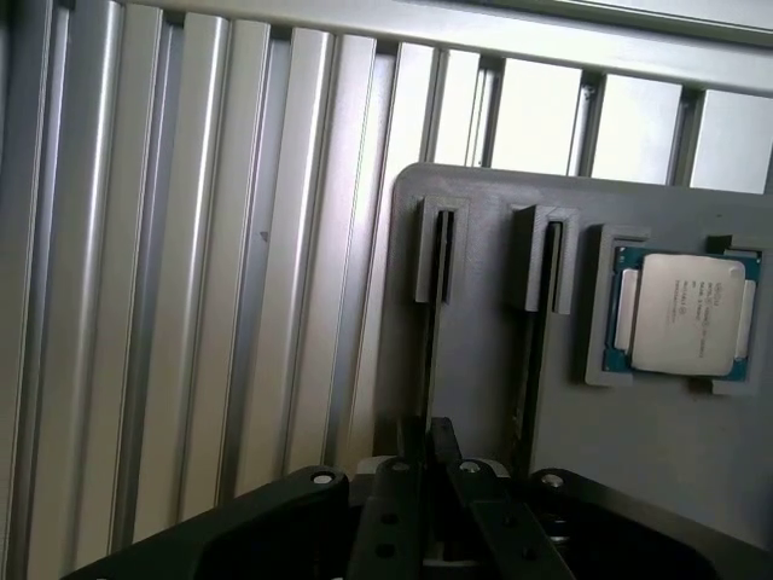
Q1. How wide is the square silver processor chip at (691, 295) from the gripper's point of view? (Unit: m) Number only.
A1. 0.037

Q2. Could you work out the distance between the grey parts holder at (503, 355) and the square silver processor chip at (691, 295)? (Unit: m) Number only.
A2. 0.067

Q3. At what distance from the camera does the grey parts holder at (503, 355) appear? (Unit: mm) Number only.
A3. 176

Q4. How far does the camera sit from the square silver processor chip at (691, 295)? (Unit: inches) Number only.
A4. 6.4

